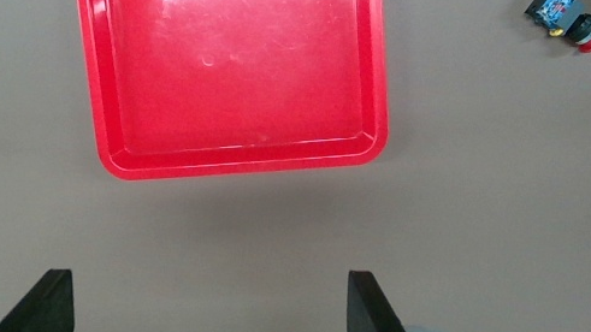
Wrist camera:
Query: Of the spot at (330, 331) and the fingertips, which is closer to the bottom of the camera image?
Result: The spot at (330, 331).
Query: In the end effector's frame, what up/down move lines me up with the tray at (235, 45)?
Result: 0.098 metres up.
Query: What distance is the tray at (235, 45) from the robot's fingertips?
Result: About 0.403 metres.
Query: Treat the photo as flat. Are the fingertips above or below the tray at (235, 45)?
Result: Below.
